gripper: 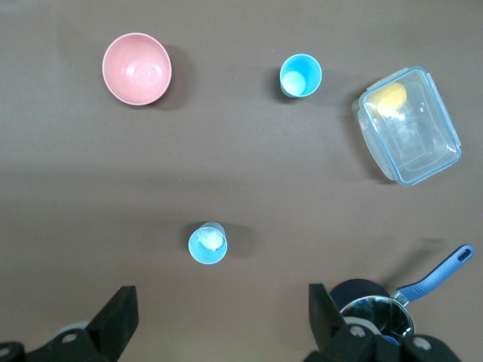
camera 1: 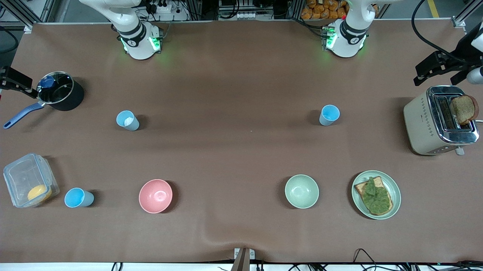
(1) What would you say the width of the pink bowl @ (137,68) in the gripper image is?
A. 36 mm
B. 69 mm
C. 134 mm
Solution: C
